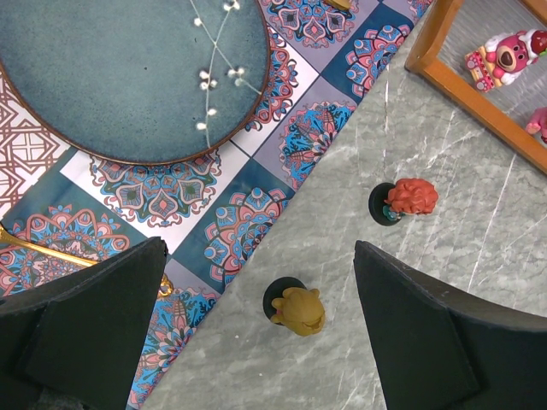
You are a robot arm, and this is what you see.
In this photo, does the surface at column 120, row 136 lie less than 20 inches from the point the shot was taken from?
yes
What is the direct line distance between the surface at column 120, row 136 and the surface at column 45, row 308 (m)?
around 0.229 meters
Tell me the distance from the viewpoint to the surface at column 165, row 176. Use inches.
around 11.7 inches
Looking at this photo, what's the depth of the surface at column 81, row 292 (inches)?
around 3.3 inches
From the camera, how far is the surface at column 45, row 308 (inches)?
around 2.8 inches
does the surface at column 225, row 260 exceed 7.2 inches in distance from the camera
yes
